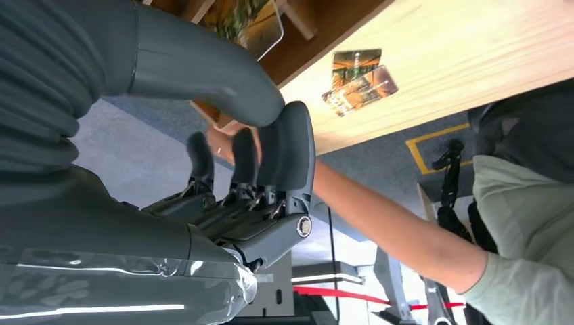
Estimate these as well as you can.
Need depth of the point at (324, 139) from the camera.
46.3 cm

When you look at this picture and think about how far things are from the camera, which would you say is nearer, the point at (435, 153) or the point at (443, 74)?
the point at (443, 74)

Q: distance between the point at (449, 36) and the point at (443, 74)?
5.8 cm

what's the real distance the point at (468, 98) to the point at (435, 153)
184.3 cm

In this picture, how far from the camera is the point at (468, 98)?
38.7 cm

So how far is the point at (324, 139) from the point at (255, 30)?
32.4 cm

